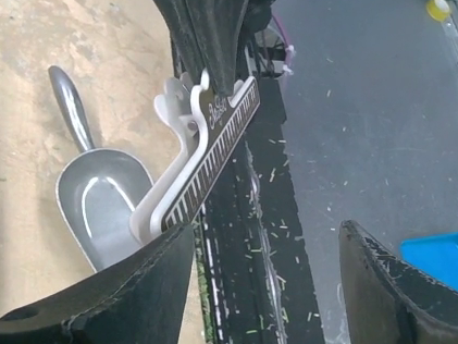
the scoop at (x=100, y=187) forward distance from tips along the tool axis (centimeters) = 17.3
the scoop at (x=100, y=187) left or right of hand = left
